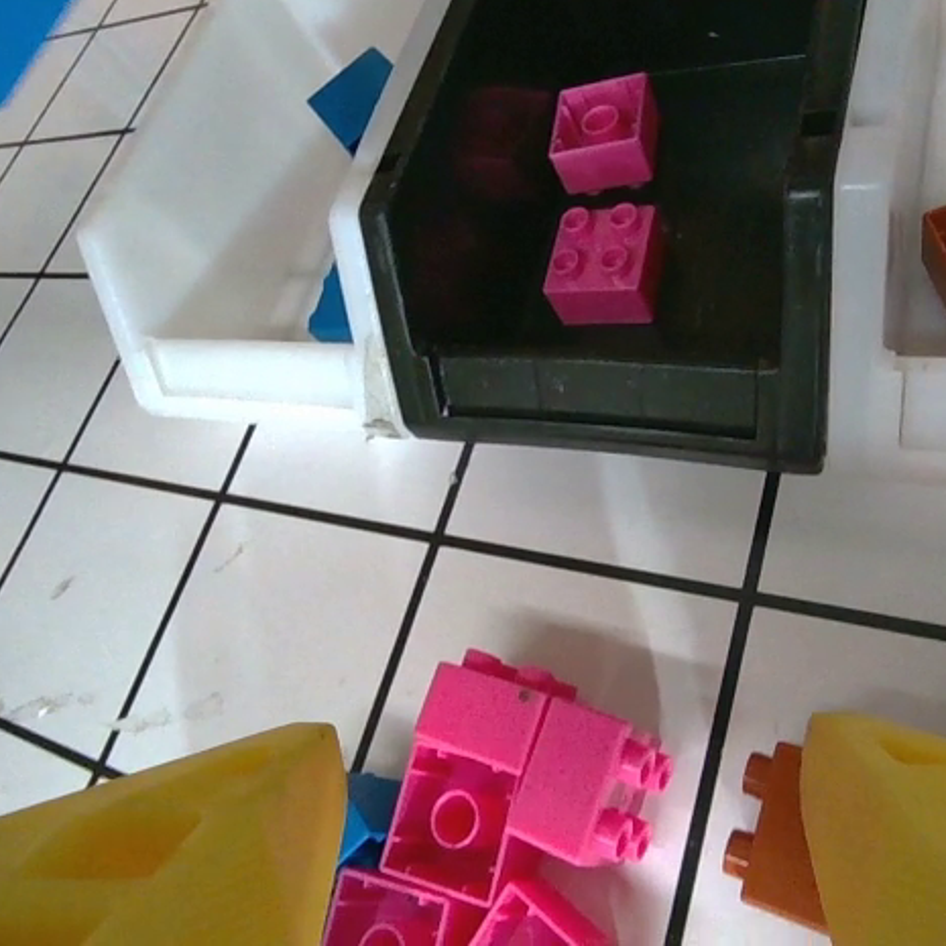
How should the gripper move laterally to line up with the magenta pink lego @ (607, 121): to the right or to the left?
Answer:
right
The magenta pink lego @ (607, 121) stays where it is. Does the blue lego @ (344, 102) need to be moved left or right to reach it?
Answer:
right
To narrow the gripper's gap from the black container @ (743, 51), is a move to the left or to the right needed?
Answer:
right
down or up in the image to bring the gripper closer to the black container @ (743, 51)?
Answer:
up
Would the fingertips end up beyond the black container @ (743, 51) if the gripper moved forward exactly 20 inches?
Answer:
yes
